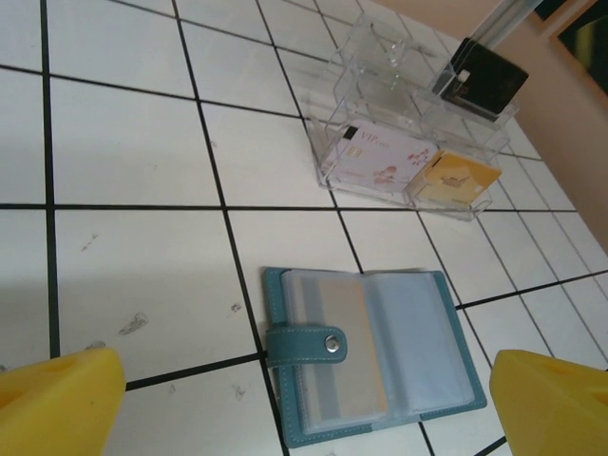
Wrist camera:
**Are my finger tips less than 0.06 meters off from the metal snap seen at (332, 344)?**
No

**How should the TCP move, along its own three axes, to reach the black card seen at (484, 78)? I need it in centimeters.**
17.1 centimeters right; 4.4 centimeters up; 31.5 centimeters forward

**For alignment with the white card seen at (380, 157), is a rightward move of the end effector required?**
Yes

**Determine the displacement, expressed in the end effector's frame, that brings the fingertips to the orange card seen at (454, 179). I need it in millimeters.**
145 millimeters right; 45 millimeters down; 281 millimeters forward

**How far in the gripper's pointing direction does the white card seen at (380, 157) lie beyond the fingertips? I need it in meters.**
Approx. 0.250 meters

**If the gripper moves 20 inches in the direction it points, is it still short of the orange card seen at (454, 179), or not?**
No

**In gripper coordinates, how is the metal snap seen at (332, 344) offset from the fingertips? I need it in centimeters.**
1.6 centimeters right; 8.8 centimeters down; 10.2 centimeters forward

